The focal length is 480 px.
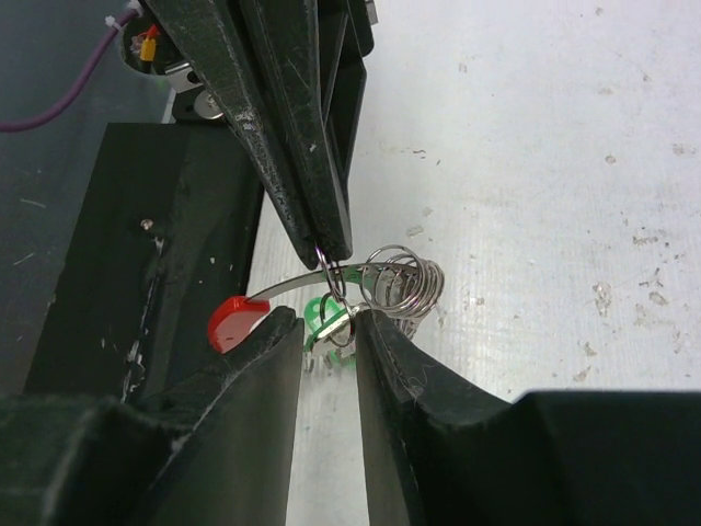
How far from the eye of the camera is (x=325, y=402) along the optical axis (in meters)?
0.287

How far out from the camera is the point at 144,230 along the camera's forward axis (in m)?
0.336

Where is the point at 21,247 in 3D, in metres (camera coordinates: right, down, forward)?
(-0.243, -0.012, 0.341)

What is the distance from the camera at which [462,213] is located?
1.065 feet

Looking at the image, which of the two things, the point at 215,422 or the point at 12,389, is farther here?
the point at 12,389

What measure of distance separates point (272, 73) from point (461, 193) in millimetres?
232

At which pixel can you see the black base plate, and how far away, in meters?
[171, 208], 0.340 meters

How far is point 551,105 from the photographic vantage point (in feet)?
1.142

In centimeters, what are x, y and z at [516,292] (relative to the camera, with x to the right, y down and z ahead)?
(10.4, 1.8, 30.3)

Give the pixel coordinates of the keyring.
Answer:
(402, 282)

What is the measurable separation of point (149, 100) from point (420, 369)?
0.369m

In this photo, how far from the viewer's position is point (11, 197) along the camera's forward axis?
1.173 feet

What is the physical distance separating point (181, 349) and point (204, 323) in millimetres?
21

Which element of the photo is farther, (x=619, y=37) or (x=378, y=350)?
(x=619, y=37)

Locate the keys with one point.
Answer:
(319, 315)

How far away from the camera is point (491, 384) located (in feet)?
0.932

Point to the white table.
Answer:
[587, 164]

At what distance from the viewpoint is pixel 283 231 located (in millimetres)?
330

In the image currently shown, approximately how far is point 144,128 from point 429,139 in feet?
0.726

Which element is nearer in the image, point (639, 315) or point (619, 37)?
point (639, 315)

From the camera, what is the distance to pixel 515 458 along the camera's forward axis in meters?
0.034
